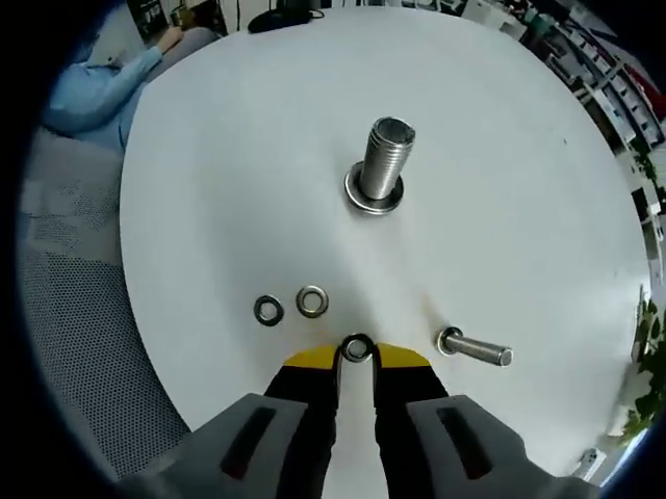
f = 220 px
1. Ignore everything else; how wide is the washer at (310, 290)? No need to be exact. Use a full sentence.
In reality, the washer at (310, 290) is 0.02 metres wide.
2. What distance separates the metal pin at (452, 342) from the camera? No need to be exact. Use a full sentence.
Seen from the camera, the metal pin at (452, 342) lies at a depth of 0.12 metres.
